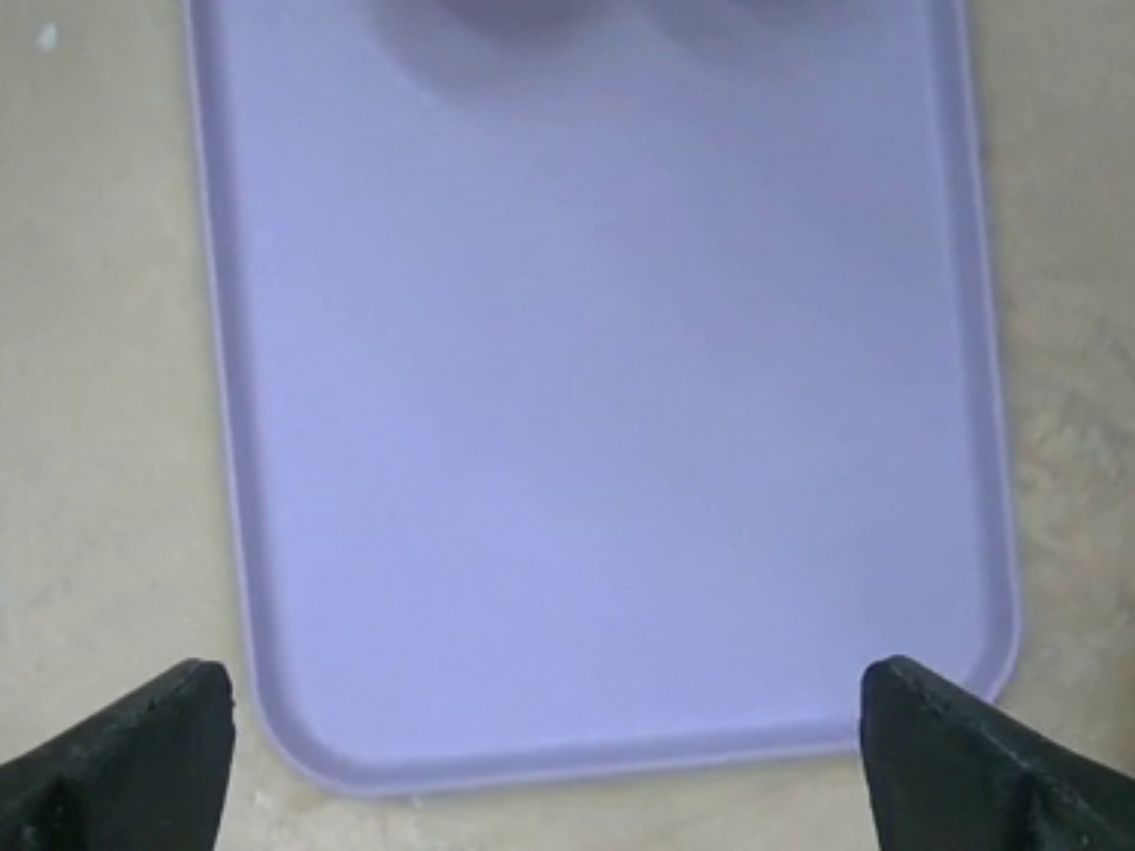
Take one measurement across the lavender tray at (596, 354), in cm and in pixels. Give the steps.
Actual span ~ 22.4 cm
Edges: (216, 312), (988, 238)
Apparent span = sqrt((988 - 216)**2 + (312 - 238)**2) = 776 px
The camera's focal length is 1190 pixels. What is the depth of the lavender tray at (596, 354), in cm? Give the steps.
Depth = focal length * actual span / apparent span = 1190 * 22.4 / 776 = 34.4 cm
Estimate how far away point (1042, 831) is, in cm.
9.5
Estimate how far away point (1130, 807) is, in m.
0.094
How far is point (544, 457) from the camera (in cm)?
34.8
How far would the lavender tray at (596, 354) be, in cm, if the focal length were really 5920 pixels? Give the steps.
Depth = focal length * actual span / apparent span = 5920 * 22.4 / 776 = 170.9 cm
